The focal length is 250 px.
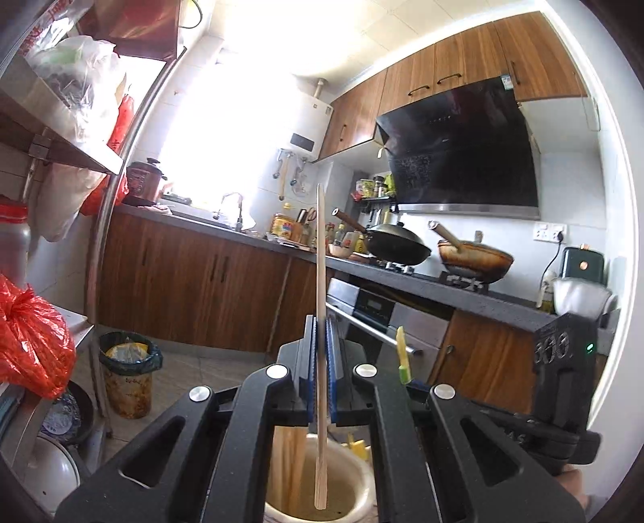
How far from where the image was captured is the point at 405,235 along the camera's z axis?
3.444 ft

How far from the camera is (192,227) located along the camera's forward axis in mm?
1184

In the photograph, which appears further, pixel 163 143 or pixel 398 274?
pixel 163 143

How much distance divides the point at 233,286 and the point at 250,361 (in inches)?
20.19

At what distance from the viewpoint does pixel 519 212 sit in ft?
2.674

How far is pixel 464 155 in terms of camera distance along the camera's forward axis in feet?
3.130

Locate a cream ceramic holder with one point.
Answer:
[362,489]

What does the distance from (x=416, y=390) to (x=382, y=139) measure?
155.6 cm

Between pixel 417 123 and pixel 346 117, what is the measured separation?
73.0cm

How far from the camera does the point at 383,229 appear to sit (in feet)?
3.526

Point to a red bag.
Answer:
(28, 342)

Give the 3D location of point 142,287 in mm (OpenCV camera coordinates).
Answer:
(-952, 126, 1088)

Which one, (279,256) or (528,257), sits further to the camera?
(279,256)

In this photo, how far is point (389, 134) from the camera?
1.300 meters

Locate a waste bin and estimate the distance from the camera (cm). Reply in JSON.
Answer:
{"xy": [127, 372], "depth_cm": 58.3}

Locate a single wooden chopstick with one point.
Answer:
(320, 281)

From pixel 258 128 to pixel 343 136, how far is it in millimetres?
698

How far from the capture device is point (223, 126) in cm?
165.1

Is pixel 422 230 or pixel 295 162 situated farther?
pixel 295 162

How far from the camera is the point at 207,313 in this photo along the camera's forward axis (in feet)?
4.241

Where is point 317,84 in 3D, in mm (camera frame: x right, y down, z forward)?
(-13, -1663, 1863)
